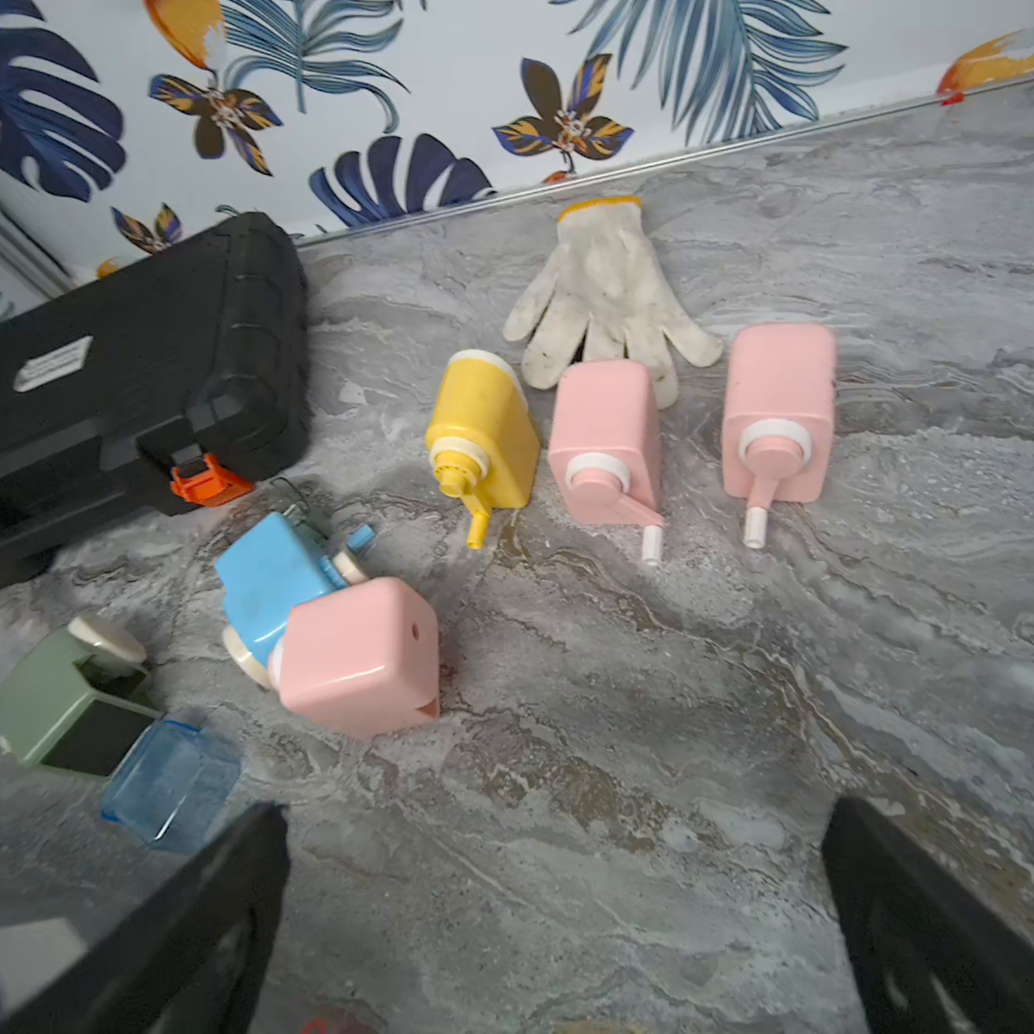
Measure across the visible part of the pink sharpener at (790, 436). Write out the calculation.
Physical size ≈ 5.5 cm
Edges: (722, 434), (832, 438)
Apparent size = √((832 - 722)² + (438 - 434)²) = 110 px
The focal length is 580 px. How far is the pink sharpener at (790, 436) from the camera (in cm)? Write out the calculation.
Depth = focal length × physical size / apparent size = 580 × 5.5 / 110 = 29.0 cm
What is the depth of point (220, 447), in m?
0.433
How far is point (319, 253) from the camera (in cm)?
65.6
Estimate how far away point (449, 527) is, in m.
0.409
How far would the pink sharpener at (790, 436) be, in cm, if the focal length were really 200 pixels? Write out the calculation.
Depth = focal length × physical size / apparent size = 200 × 5.5 / 110 = 10.0 cm
